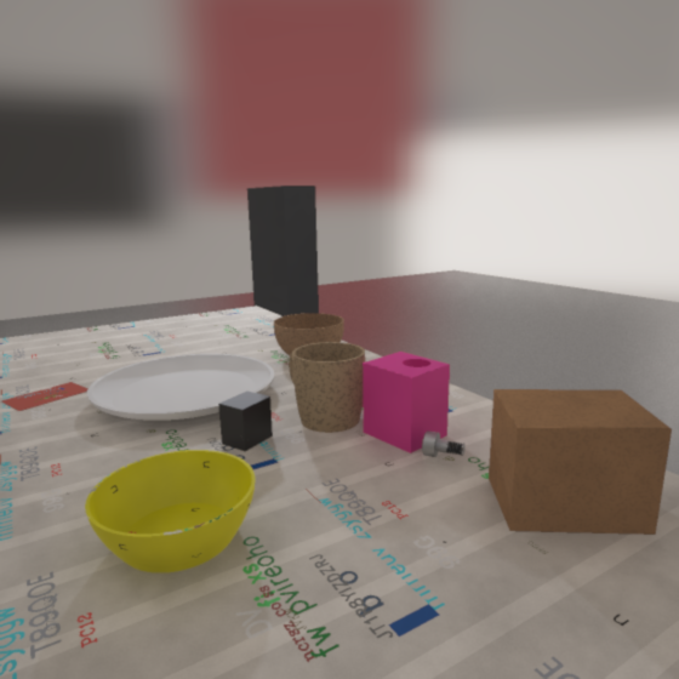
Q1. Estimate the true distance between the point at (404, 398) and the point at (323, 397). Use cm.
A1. 8.5

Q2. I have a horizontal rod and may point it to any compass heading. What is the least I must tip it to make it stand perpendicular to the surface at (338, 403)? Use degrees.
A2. 5

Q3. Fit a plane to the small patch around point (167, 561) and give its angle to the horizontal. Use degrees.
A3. 62

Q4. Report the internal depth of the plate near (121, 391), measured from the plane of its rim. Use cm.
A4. 1.6

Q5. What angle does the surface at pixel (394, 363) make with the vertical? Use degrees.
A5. 90

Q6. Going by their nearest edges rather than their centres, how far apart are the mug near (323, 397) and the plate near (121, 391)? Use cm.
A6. 2.9

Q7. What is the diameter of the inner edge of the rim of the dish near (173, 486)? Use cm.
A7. 10.8

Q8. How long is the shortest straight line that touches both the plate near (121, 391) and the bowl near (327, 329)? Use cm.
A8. 5.6

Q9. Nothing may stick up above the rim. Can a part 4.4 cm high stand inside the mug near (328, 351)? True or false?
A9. True.

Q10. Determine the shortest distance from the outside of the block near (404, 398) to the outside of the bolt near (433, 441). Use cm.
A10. 0.5

